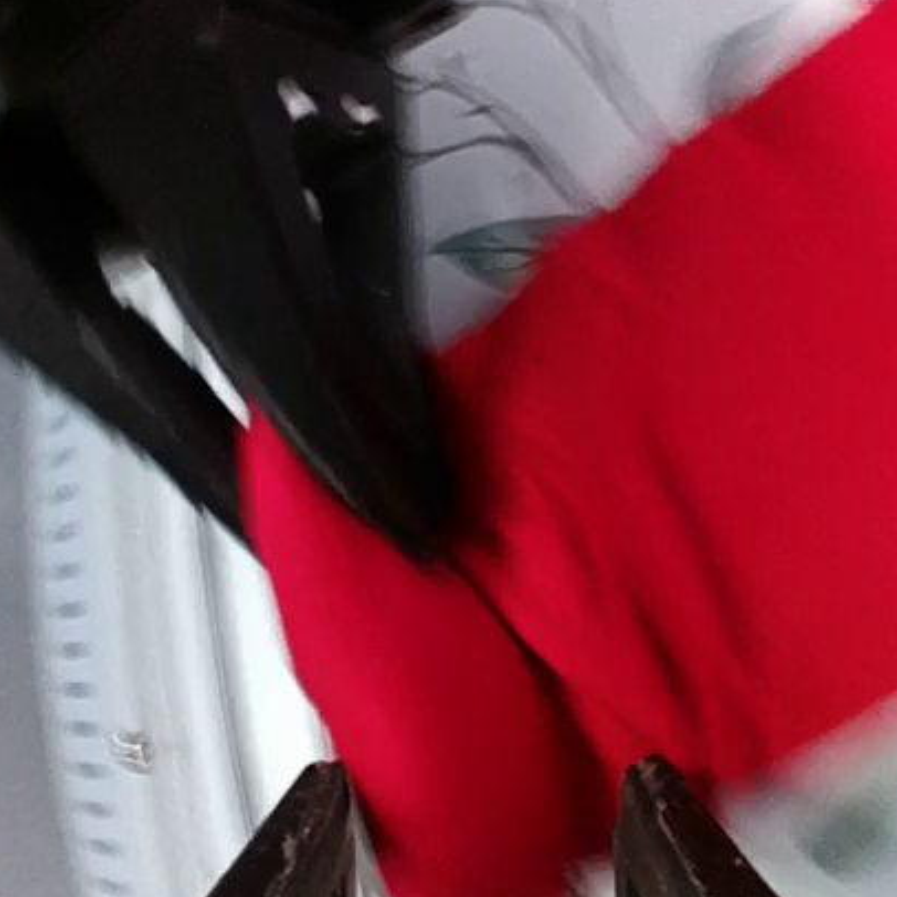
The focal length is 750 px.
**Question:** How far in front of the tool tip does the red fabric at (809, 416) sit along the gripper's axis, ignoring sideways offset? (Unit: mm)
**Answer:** approx. 16 mm

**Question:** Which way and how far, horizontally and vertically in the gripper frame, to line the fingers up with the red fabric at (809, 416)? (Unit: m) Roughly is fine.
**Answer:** right by 0.04 m, then up by 0.05 m

